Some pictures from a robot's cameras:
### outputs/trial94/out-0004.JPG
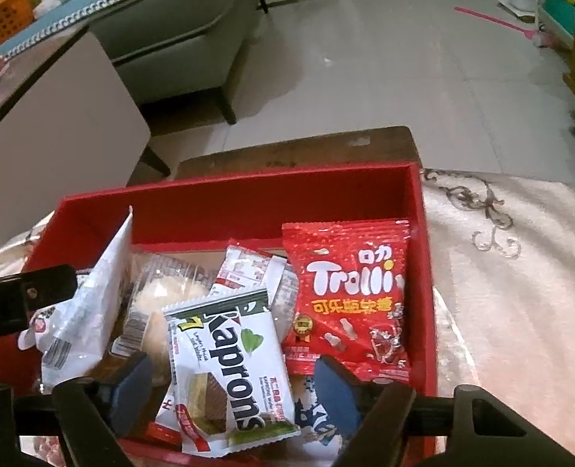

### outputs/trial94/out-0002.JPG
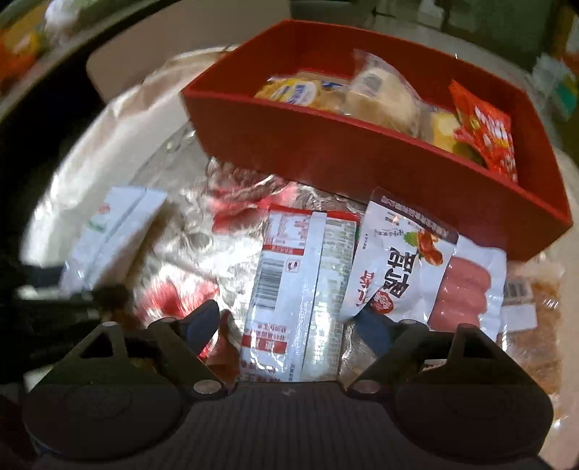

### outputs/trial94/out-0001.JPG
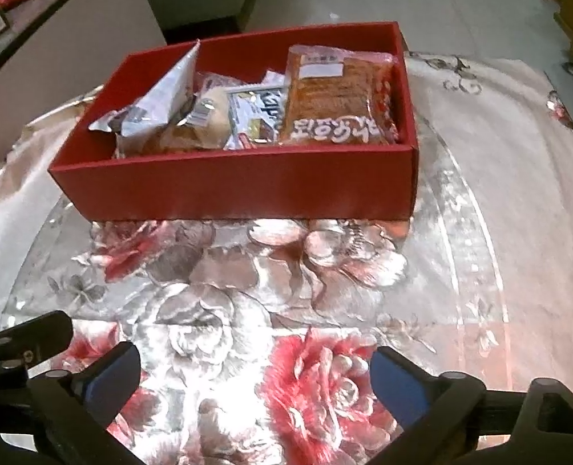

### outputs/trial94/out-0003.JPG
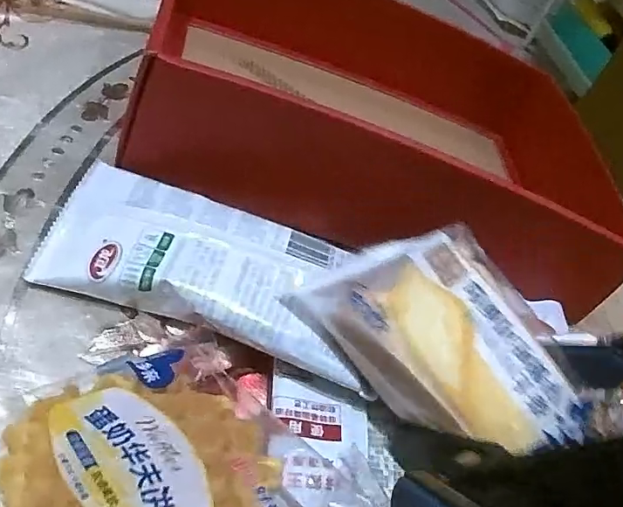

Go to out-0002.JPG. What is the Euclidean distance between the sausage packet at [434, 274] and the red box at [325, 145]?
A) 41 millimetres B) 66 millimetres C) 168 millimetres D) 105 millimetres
D)
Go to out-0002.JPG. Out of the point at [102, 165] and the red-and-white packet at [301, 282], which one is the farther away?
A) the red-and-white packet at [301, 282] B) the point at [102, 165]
B)
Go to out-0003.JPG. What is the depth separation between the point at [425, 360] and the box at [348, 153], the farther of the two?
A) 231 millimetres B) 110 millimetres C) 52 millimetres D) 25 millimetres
C)
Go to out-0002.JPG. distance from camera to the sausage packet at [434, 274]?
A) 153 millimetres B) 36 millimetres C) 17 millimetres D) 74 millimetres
A)
